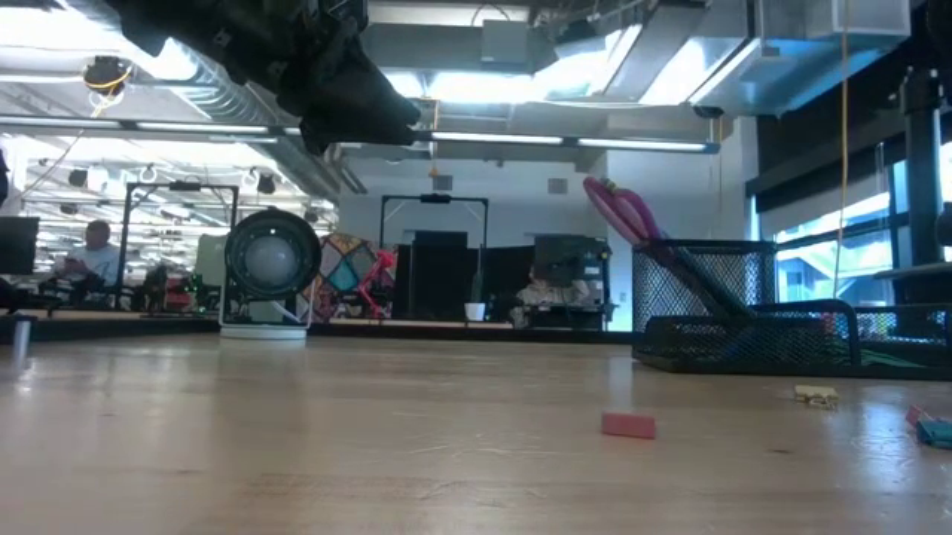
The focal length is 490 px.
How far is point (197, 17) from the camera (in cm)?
33.8
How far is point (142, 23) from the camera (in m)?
0.345
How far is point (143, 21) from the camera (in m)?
0.345
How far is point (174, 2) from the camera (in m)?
0.336
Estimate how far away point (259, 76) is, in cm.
35.3
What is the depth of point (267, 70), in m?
0.347
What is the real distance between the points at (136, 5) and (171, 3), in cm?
2.9
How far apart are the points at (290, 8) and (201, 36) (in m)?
0.112
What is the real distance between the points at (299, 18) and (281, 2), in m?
0.013
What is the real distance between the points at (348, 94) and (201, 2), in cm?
11.9
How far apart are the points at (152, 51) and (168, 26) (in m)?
0.034
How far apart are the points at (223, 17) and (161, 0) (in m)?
0.044
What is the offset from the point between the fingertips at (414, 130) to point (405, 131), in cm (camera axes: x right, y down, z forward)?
-0.9, -0.3, 1.4
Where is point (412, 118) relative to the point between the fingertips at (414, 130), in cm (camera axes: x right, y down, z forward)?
0.1, -0.3, -1.9
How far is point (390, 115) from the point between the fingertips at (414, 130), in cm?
3.0
